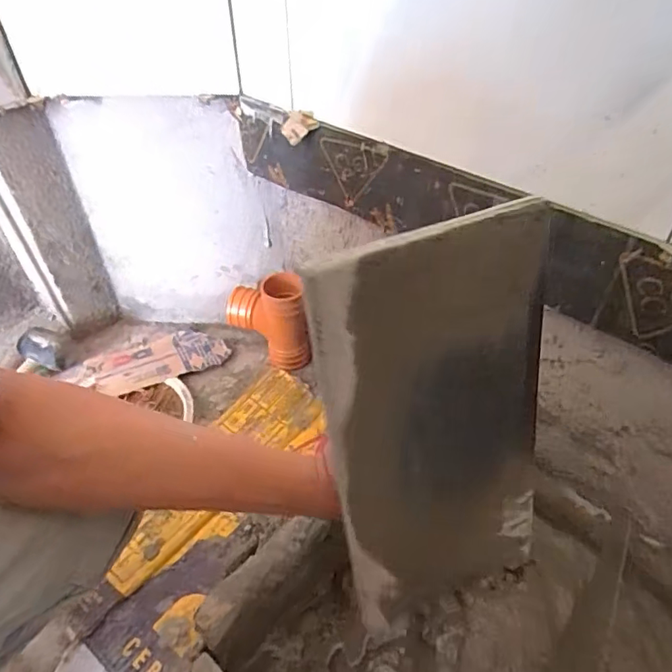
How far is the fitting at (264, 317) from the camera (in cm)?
80.7
